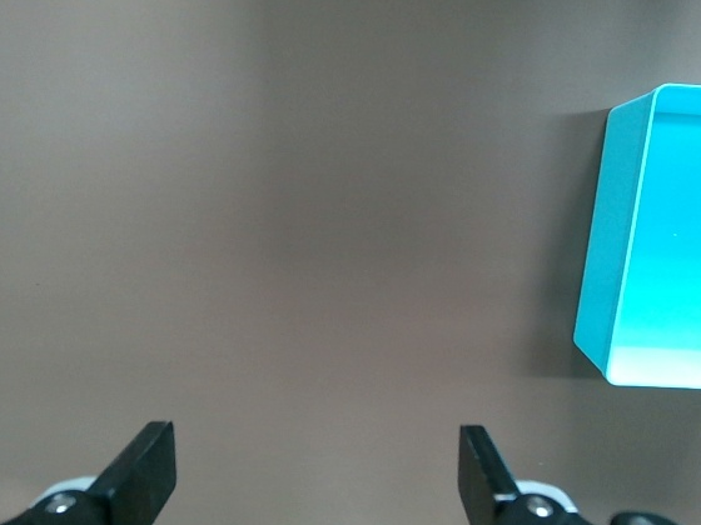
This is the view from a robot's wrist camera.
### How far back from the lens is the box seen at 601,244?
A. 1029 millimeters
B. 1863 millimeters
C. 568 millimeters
C. 568 millimeters

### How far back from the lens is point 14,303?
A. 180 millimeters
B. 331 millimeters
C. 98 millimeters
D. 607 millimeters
D. 607 millimeters

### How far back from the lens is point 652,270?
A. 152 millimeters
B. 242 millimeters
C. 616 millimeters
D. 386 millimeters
C. 616 millimeters

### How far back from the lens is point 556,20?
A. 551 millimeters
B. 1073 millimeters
A. 551 millimeters

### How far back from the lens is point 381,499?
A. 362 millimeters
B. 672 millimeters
B. 672 millimeters

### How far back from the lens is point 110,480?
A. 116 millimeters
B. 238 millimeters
A. 116 millimeters

